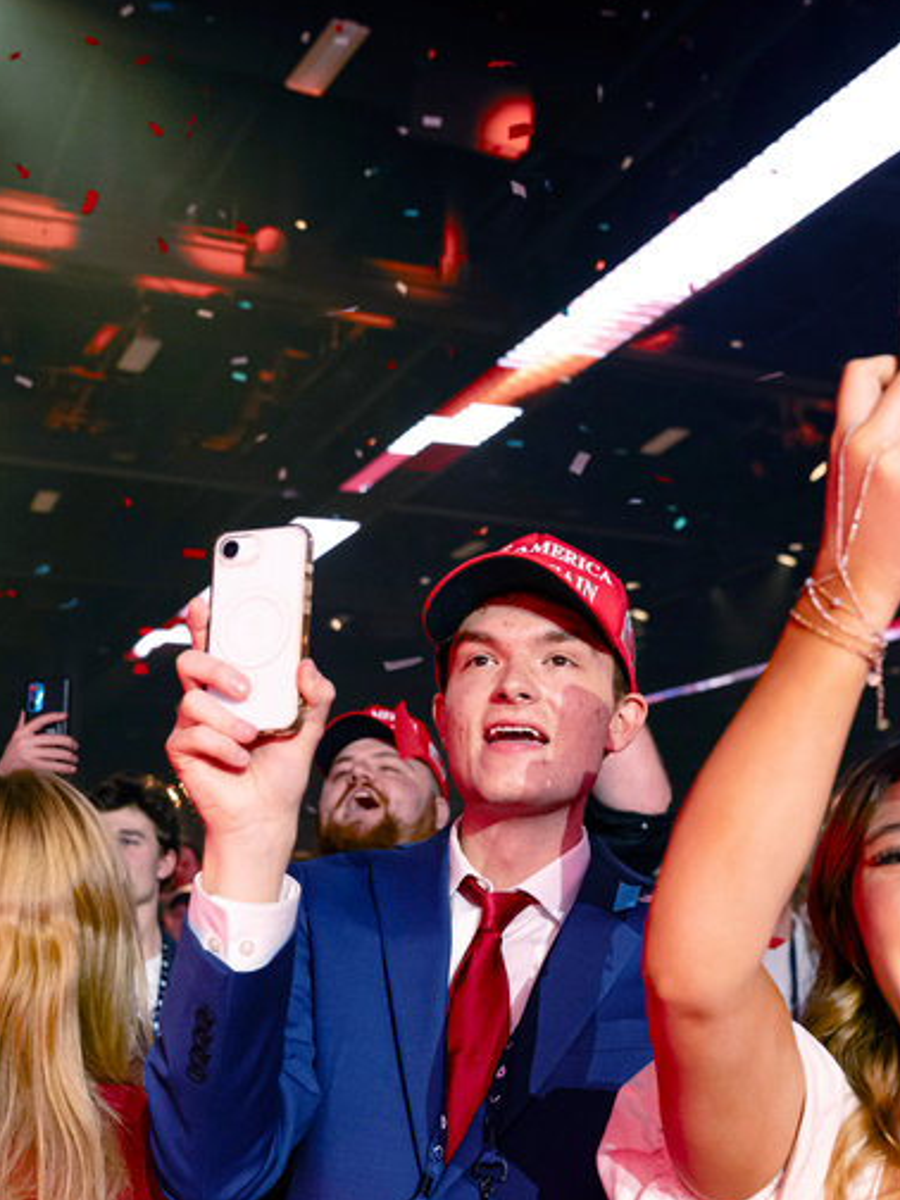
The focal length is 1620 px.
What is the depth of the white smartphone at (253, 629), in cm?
114.4
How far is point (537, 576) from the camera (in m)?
1.277
